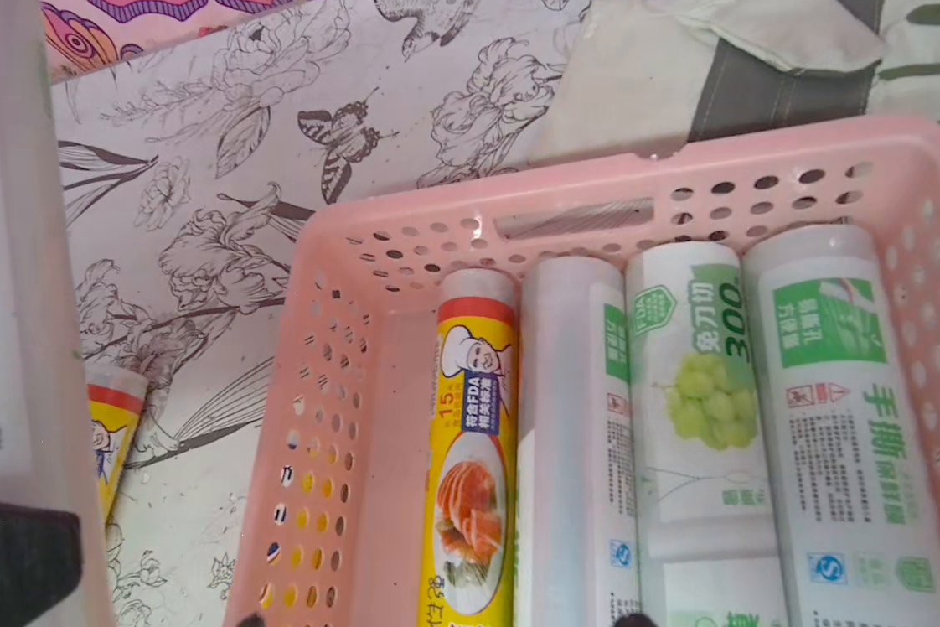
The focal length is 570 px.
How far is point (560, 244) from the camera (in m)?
0.26
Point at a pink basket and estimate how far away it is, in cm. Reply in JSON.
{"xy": [329, 549], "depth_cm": 25.9}
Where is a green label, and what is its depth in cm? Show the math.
Pixel: (826, 314)
Endpoints: (827, 278), (831, 361)
Span in pixels = √((831 - 827)² + (361 - 278)²) = 83 px
Real span ≈ 3.0 cm
Depth = focal length · real span / span in pixels = 570 · 3.0 / 83 = 20.6 cm
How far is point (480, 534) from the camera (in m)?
0.23
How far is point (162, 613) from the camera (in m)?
0.32
